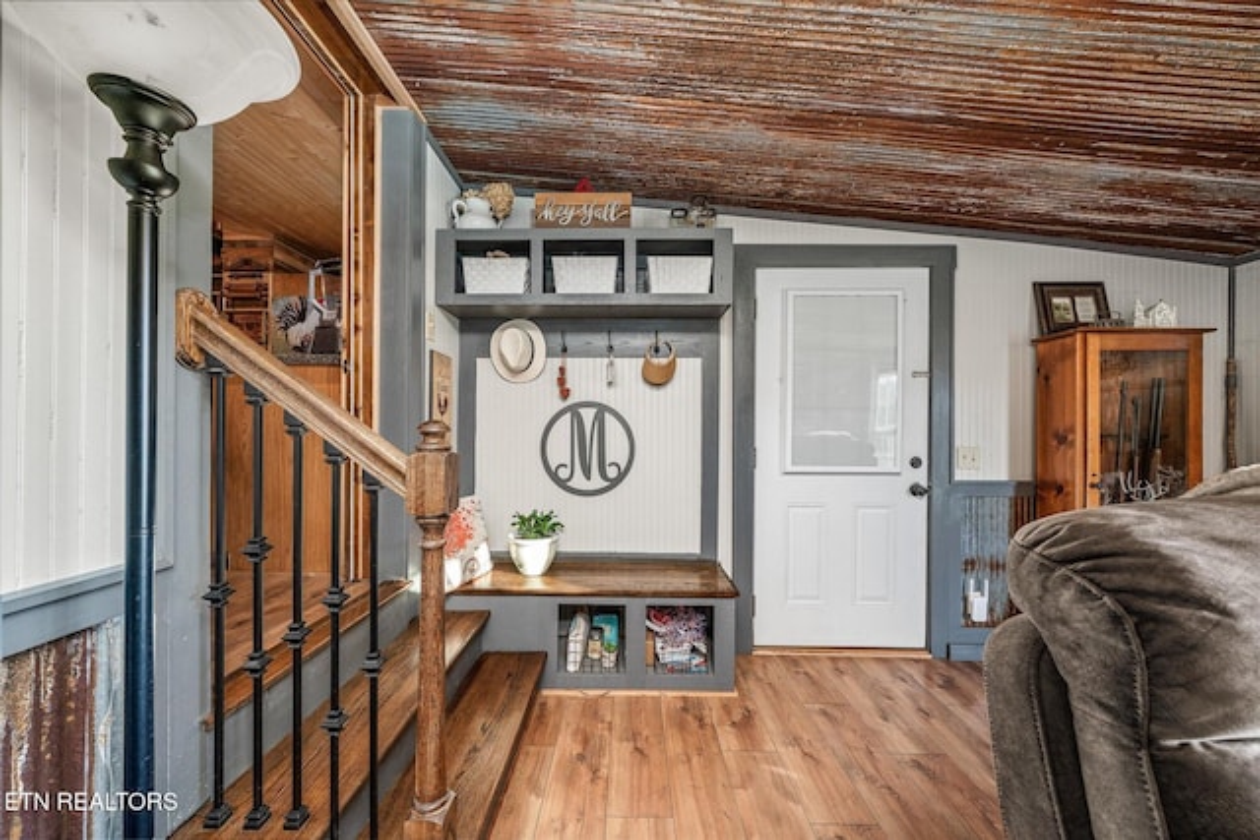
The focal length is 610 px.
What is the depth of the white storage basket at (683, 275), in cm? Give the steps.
Edge pixels: (647, 275), (712, 275)
True span ≈ 28.9 cm
Span in pixels = 712 - 647 = 65 px
Distance from the camera = focal length · true span / span in pixels = 610 · 28.9 / 65 = 271.2 cm
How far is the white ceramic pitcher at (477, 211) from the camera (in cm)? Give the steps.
Edge pixels: (451, 219), (497, 219)
True span ≈ 21.3 cm
Span in pixels = 497 - 451 = 46 px
Distance from the camera = focal length · true span / span in pixels = 610 · 21.3 / 46 = 282.5 cm
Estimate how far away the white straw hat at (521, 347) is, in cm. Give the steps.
Edge pixels: (517, 319), (517, 383)
True span ≈ 32.2 cm
Span in pixels = 383 - 319 = 64 px
Distance from the camera = focal length · true span / span in pixels = 610 · 32.2 / 64 = 306.9 cm
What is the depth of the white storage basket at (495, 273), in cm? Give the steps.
Edge pixels: (462, 274), (528, 274)
True span ≈ 29.7 cm
Span in pixels = 528 - 462 = 66 px
Distance from the camera = focal length · true span / span in pixels = 610 · 29.7 / 66 = 274.5 cm
